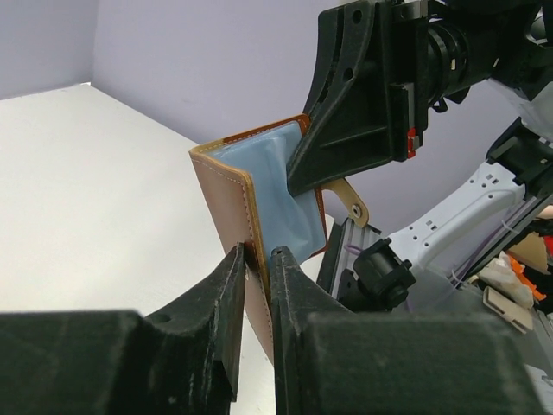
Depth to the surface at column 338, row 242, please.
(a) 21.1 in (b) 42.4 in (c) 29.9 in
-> c
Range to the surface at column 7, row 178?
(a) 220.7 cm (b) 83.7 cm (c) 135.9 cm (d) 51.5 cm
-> d
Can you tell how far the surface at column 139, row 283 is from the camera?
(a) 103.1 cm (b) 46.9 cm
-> b
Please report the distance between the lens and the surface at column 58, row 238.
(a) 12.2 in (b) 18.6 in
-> b
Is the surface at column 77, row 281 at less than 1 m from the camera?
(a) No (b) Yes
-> b
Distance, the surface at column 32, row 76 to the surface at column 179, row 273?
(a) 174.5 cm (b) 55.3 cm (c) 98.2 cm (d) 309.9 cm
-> b
